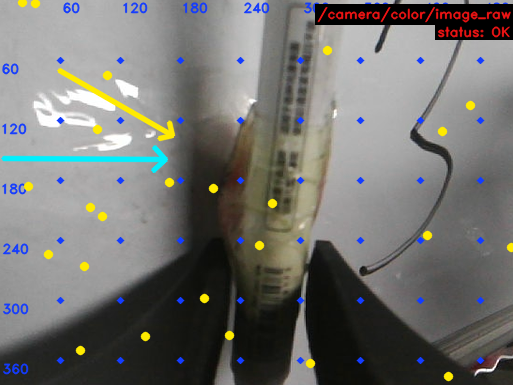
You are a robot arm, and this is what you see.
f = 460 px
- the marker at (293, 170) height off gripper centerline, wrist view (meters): 0.04 up
